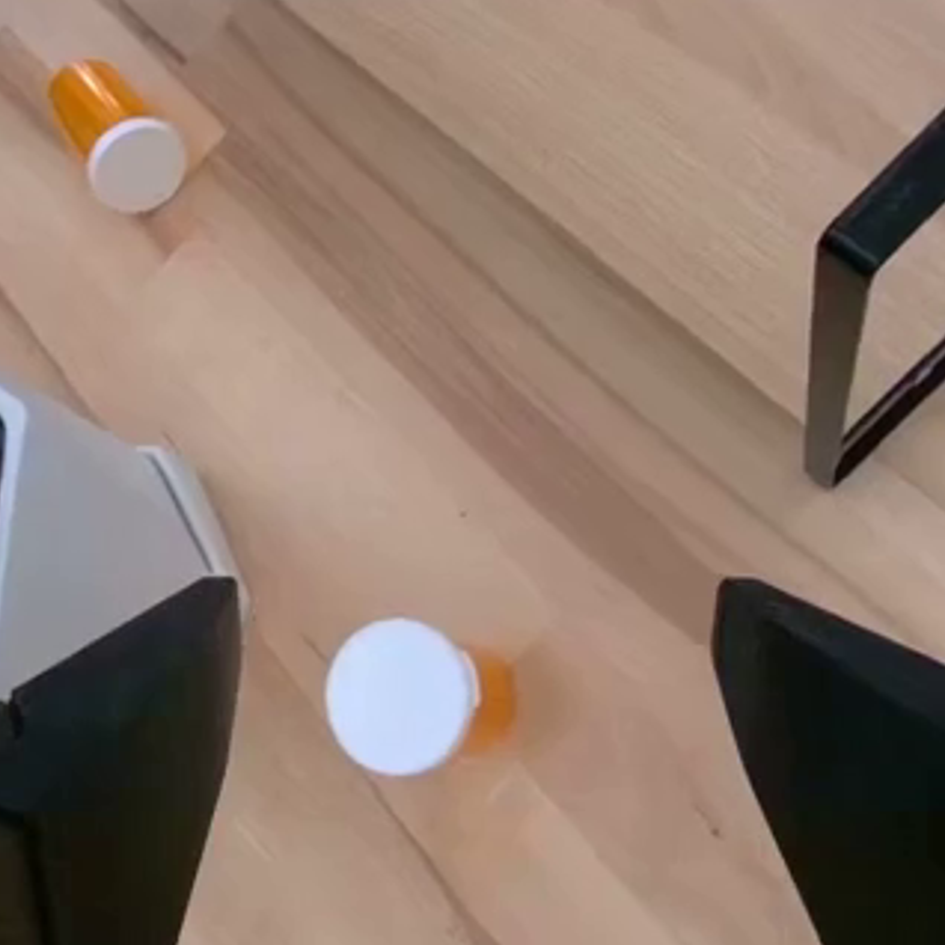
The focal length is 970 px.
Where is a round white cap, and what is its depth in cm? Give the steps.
Pixel: (138, 158)
Endpoints: (101, 199), (173, 128)
Apparent size = √((173 - 101)² + (199 - 128)²) = 101 px
Real size ≈ 4.6 cm
Depth = focal length × real size / apparent size = 970 × 4.6 / 101 = 44.2 cm
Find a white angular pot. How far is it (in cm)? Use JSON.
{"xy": [111, 536], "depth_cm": 31.1}
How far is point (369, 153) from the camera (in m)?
0.418
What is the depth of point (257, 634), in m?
0.382
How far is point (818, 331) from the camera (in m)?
0.194
